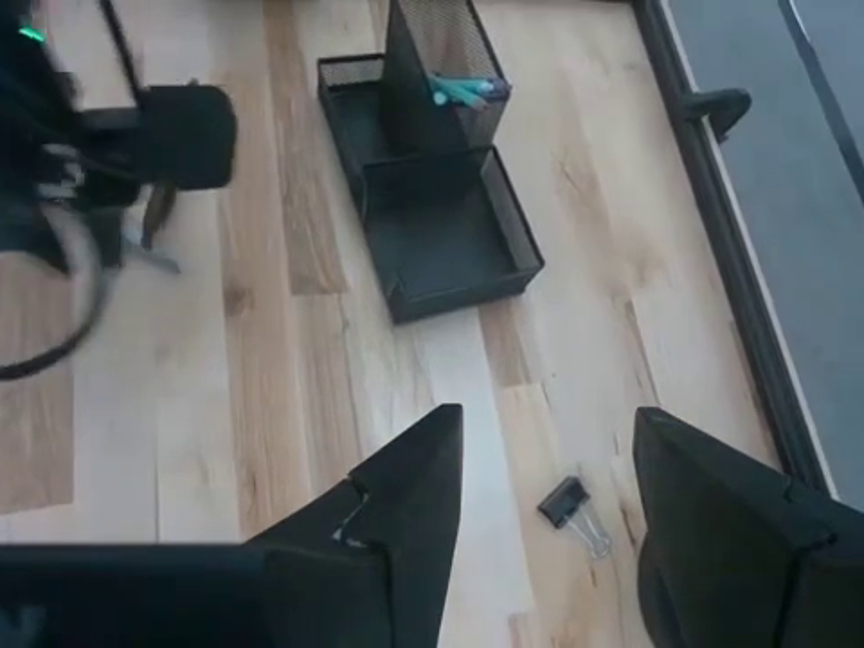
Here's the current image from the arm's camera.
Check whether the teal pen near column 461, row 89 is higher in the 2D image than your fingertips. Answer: Yes.
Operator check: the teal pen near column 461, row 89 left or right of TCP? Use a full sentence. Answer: With respect to the fingers, the teal pen near column 461, row 89 is located on the left.
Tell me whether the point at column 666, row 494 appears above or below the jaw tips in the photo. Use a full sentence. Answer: The point at column 666, row 494 appears below the jaw tips in the photo.
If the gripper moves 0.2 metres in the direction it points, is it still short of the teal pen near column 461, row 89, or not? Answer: yes
